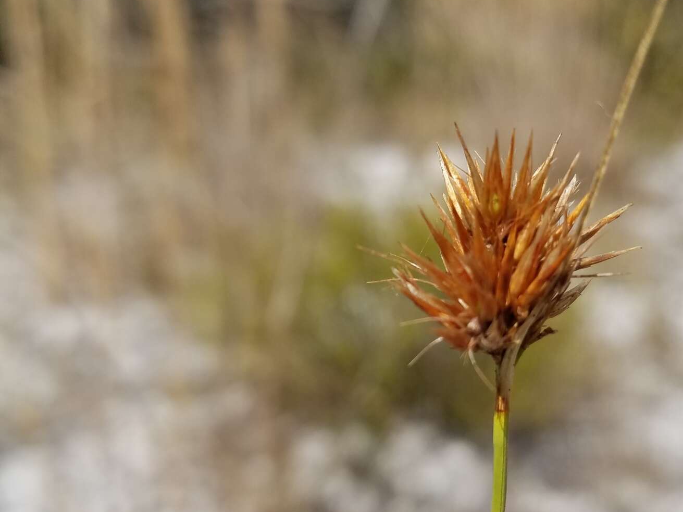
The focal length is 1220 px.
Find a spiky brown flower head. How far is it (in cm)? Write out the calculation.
Pixel: (501, 251)
Opposite edges: (452, 345), (555, 145)
Size in pixels = √((555 - 452)² + (345 - 145)²) = 225 px
Real size ≈ 1.6 cm
Depth = focal length · real size / size in pixels = 1220 · 1.6 / 225 = 8.7 cm
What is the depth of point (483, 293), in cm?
8.5
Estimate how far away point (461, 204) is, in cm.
8.9
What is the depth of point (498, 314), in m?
0.086
